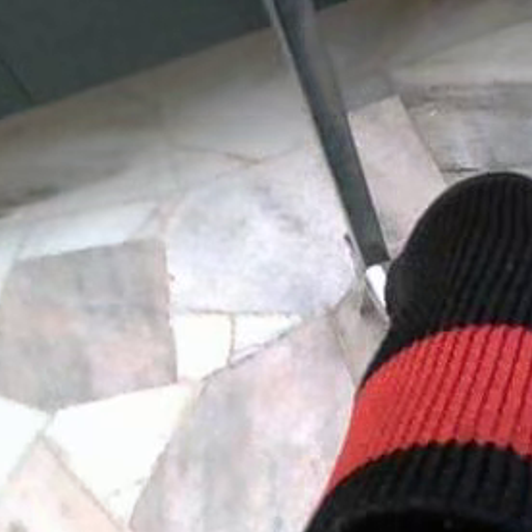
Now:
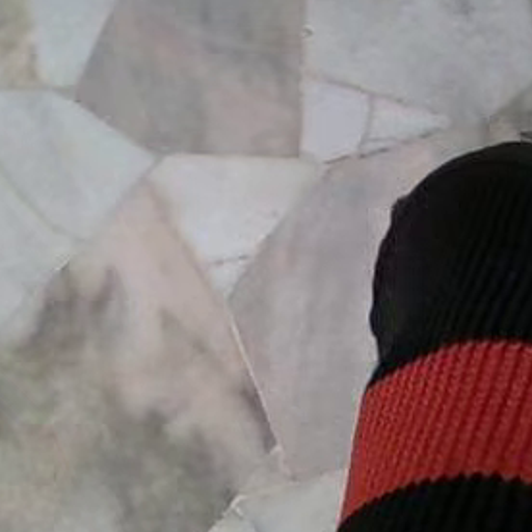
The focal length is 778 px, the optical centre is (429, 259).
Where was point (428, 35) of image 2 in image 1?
[272, 254]
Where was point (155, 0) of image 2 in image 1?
[35, 283]
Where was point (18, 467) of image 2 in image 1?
out of view
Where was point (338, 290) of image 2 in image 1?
[227, 487]
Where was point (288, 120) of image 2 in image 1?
[163, 353]
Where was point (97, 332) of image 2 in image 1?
out of view
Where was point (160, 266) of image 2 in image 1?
[63, 510]
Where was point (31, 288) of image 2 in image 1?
out of view
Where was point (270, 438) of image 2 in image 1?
out of view
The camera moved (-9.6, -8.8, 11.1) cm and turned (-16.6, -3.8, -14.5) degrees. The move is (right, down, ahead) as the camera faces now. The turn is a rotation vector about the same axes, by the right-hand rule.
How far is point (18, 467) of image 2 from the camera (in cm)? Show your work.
In image 1: out of view, so can't triangulate
Estimated depth ≈ 74.1 cm
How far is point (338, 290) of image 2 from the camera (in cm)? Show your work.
In image 1: (227, 487)
Lens distortion: small
Without the rotation = (227, 487) rotated by (16.6, 3.8, 14.5) degrees = (266, 208)
Disparity in y = 208 − 290 = -82 px
Pixels from centre = 208 − 259 = -51 px
Depth = (focal length × move down − pixels from centre × move ahead) / disparity = (778 × (-8.8) − (-51) × 11.1) / (-82) = (-6846.4 − (-566.1)) / (-82) = -6280.3 / (-82) = 76.6 cm
